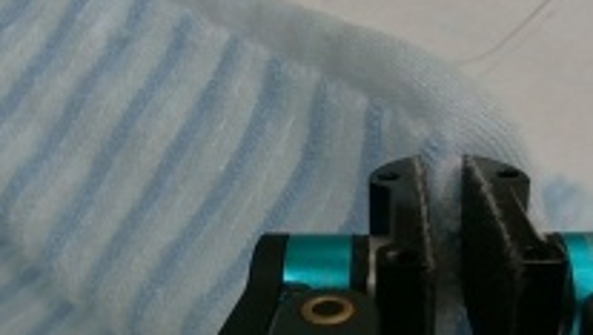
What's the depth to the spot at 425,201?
Approx. 3.6 in.
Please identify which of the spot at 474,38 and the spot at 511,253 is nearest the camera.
The spot at 511,253.
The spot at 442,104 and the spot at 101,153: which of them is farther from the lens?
The spot at 101,153.
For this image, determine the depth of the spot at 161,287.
Approx. 6.5 in.
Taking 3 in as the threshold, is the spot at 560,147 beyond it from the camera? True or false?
True.
